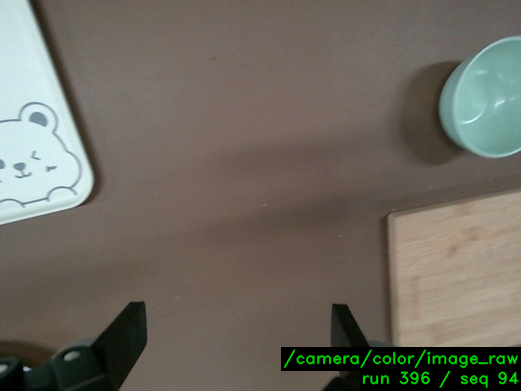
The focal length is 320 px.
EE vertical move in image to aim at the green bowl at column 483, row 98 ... Up.
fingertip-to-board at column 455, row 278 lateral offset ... 27.1 cm right.
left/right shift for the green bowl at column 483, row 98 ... 27.2 cm right.
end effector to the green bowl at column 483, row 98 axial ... 21.9 cm.
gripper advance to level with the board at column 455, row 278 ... 24.4 cm.
